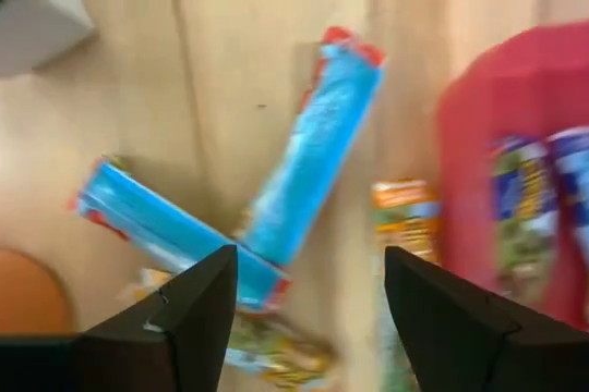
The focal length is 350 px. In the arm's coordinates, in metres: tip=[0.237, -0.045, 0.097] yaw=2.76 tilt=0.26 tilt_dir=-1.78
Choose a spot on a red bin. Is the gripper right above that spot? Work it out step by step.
Red bin: pixel (538, 109)
Where the gripper would land: (305, 224)
Error right in the image ≈ 0.124 m
Error up in the image ≈ 0.058 m
Image right, in the arm's axes = (cos(yaw), sin(yaw)) = (cos(2.76), sin(2.76)) = (-0.928, 0.372)
Image up, in the arm's axes = (-sin(yaw), cos(yaw)) = (-0.372, -0.928)
Move = error right · image right + error up · image up = 0.124 · (-0.928, 0.372) + 0.058 · (-0.372, -0.928) = (-0.137, -0.008) m
Target = tip + move = (0.237, -0.045) + (-0.137, -0.008) = (0.100, -0.053) m
Length of the move = √((-0.137)² + (-0.008)²) = 0.137 m
Lined up (within 0.02 m)? 0.137 ≥ 0.02, so no
